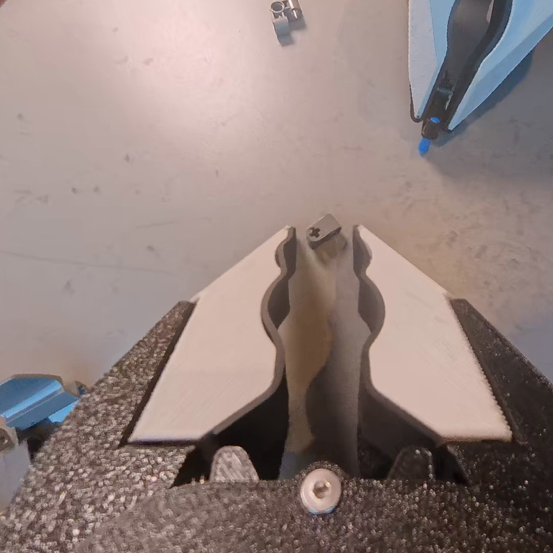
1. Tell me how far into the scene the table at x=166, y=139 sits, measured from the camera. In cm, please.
17.7
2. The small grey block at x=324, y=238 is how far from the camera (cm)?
15.0
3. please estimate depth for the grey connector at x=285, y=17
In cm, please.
17.2
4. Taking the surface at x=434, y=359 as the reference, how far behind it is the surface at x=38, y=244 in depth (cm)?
10.1
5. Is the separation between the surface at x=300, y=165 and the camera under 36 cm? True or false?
True.
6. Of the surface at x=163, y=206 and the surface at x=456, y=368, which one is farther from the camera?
surface at x=163, y=206
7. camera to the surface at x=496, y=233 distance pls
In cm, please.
14.0
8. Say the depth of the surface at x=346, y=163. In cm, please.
15.9
